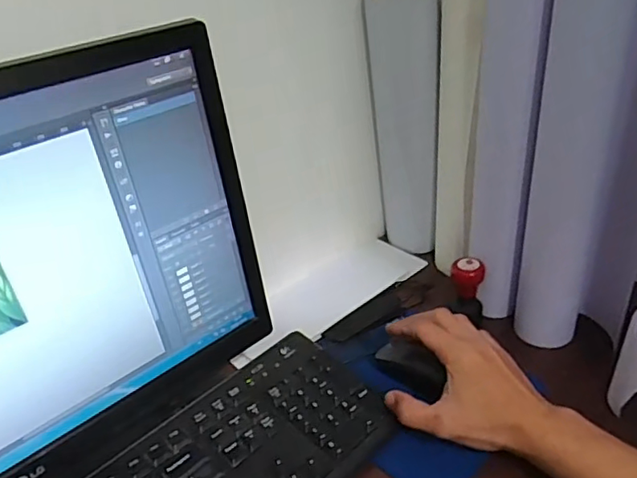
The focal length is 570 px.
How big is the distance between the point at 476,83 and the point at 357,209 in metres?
0.25

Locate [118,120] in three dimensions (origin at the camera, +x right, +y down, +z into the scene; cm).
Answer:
(-13.1, -7.8, 37.6)

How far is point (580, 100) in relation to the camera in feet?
1.52

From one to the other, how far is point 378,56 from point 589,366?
0.41 m

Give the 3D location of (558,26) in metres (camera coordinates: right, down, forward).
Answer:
(0.188, -0.166, 0.445)

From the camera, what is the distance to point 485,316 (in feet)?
2.11

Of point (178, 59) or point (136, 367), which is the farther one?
point (136, 367)

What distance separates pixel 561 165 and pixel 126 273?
38.4 cm

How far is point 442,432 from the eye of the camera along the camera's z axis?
466mm

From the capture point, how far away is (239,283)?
0.49 metres

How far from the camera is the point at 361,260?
2.492 feet

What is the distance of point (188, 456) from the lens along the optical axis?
47.1 cm

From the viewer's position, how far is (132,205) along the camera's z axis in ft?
1.31

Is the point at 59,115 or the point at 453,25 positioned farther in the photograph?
the point at 453,25

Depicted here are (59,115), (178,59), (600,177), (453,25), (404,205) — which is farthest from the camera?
(404,205)

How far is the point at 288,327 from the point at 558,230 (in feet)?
1.14

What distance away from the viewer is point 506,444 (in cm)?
44.8

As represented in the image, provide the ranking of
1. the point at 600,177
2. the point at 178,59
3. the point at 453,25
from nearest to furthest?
the point at 178,59 < the point at 600,177 < the point at 453,25

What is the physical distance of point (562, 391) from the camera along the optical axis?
1.895ft

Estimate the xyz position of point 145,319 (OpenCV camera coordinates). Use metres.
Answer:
(-0.135, 0.063, 0.445)

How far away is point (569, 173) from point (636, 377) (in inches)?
7.30

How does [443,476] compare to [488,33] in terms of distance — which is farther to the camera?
[488,33]

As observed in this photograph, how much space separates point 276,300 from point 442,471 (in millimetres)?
320
